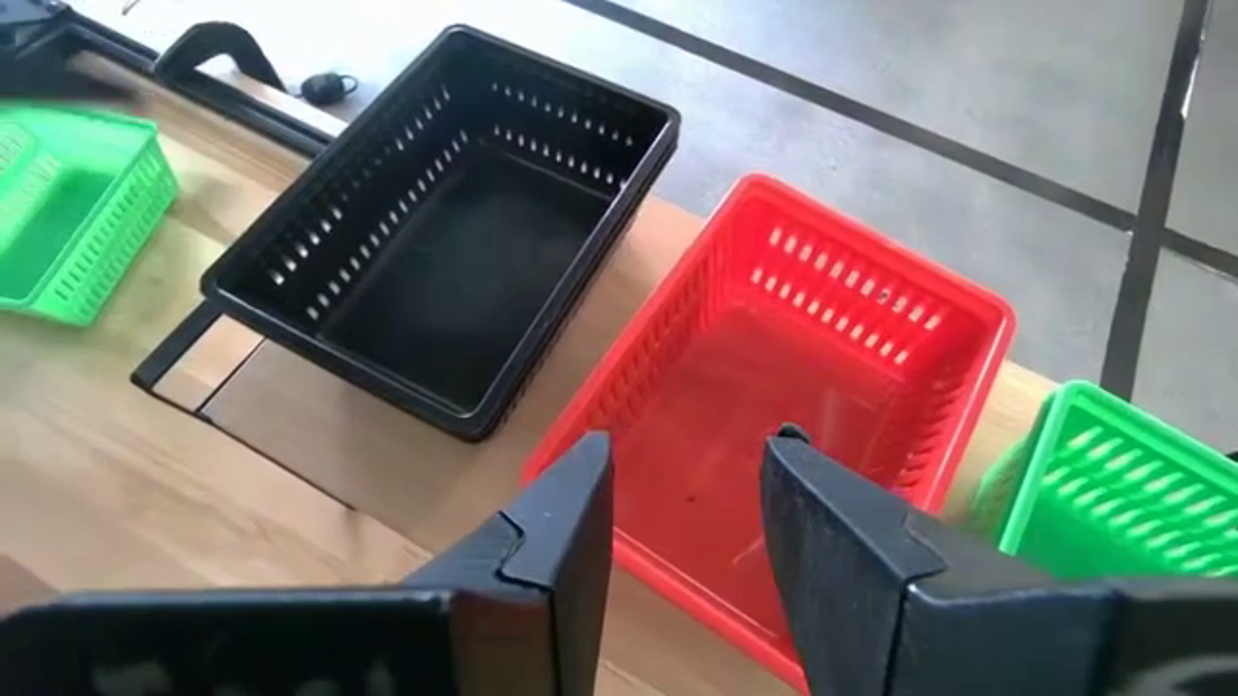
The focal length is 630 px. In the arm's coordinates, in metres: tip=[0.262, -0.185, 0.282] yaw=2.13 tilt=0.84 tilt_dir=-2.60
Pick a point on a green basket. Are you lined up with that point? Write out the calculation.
Green basket: at (1103, 482)
Spot straight below the gripper: (640, 609)
Gap right in the picture ≈ 0.176 m
Gap up in the picture ≈ 0.033 m
Picture right, in the arm's axes = (cos(yaw), sin(yaw)) = (cos(2.13), sin(2.13)) = (-0.531, 0.848)
Picture up, in the arm's axes = (-sin(yaw), cos(yaw)) = (-0.848, -0.531)
Move = gap right * picture right + gap up * picture up = 0.176 * (-0.531, 0.848) + 0.033 * (-0.848, -0.531) = (-0.121, 0.132) m
Goal = tip + move = (0.262, -0.185) + (-0.121, 0.132) = (0.141, -0.053) m
Distance to move = sqrt((-0.121)^2 + 0.132^2) = 0.179 m
Lined up (within 0.02 m)? 0.179 >= 0.02, so no
